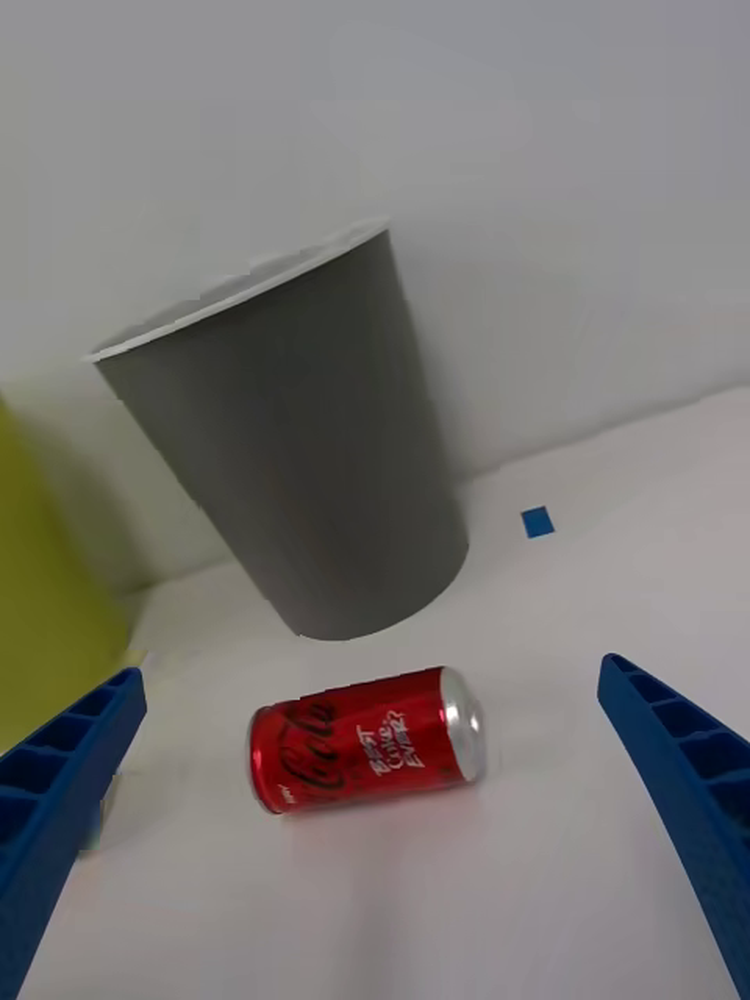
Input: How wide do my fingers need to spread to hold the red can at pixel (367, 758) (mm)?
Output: 54 millimeters
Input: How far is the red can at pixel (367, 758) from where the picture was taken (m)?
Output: 0.272 meters
